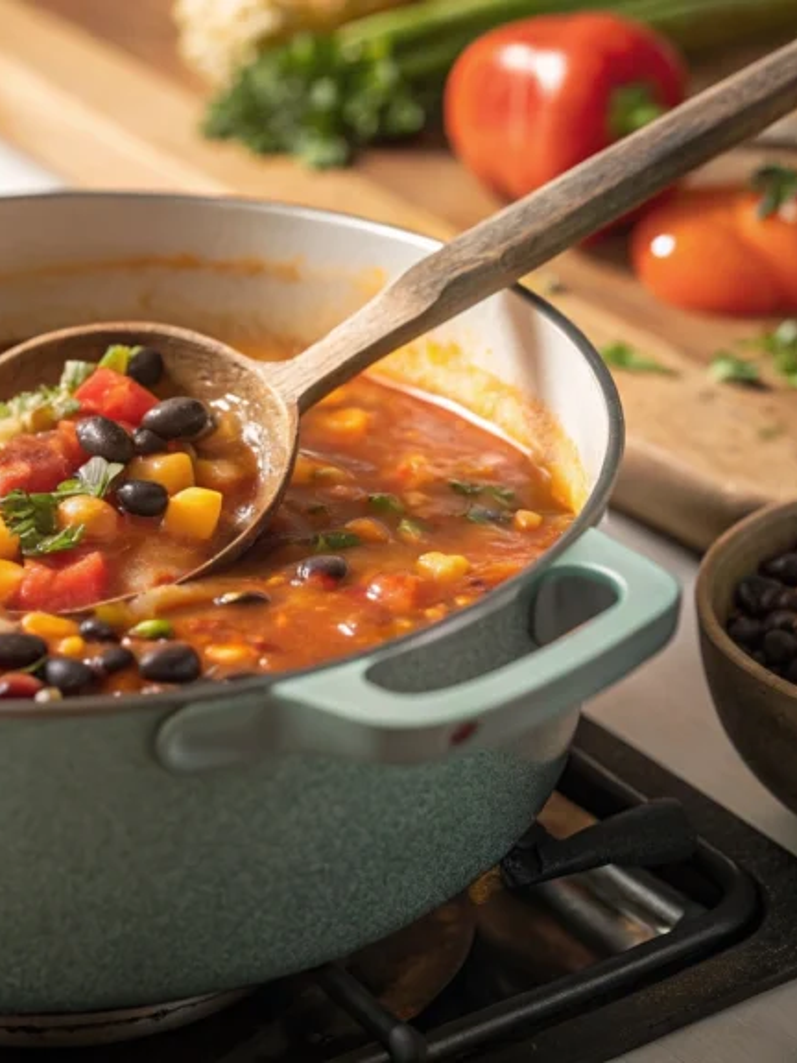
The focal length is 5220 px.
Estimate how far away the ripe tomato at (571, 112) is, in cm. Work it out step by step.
Endpoints: (456, 156), (660, 33)
Real size ≈ 6.8 cm
Size in pixels = √((660 - 456)² + (156 - 33)²) = 238 px
Depth = focal length × real size / size in pixels = 5220 × 6.8 / 238 = 149.1 cm
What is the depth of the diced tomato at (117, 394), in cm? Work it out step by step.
Endpoints: (82, 383), (142, 421)
Real size ≈ 1.7 cm
Size in pixels = √((142 - 82)² + (421 - 383)²) = 71 px
Depth = focal length × real size / size in pixels = 5220 × 1.7 / 71 = 125.0 cm
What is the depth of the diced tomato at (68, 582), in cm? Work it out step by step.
Endpoints: (15, 594), (109, 576)
Real size ≈ 2.2 cm
Size in pixels = √((109 - 15)² + (594 - 576)²) = 96 px
Depth = focal length × real size / size in pixels = 5220 × 2.2 / 96 = 119.6 cm
